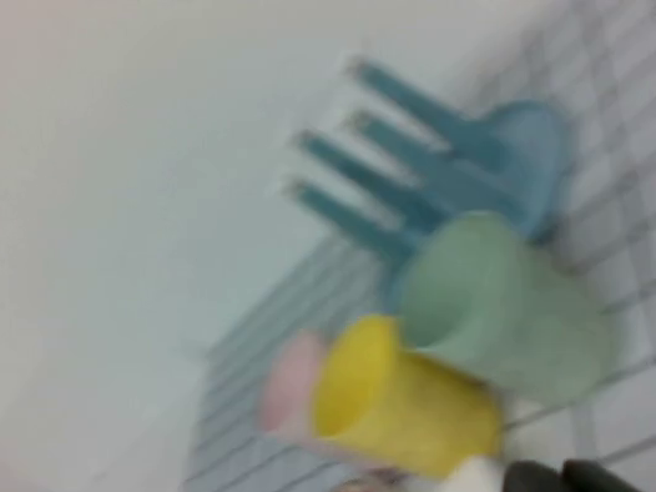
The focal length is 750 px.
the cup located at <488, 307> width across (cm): 6
